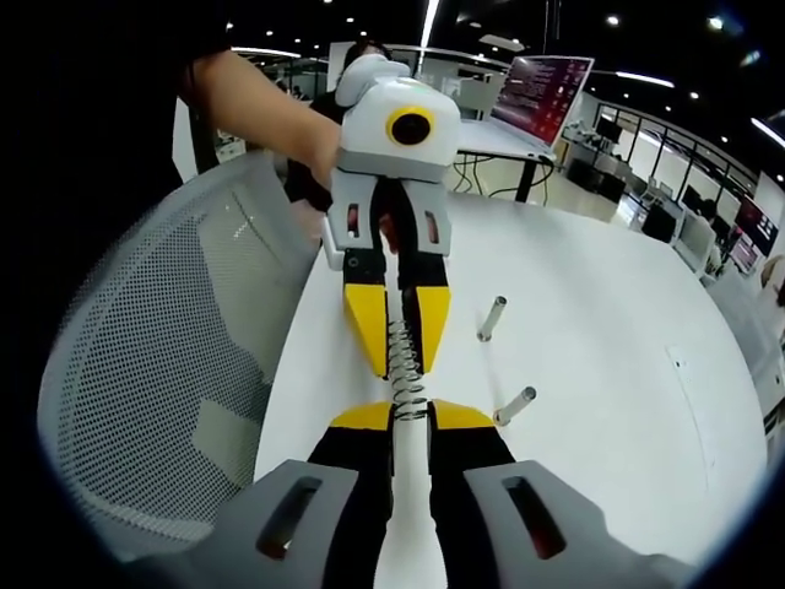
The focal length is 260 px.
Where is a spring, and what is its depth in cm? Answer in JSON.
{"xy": [405, 377], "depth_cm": 12.9}
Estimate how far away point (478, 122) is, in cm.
59.7
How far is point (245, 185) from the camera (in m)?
0.242
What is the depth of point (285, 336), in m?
0.281
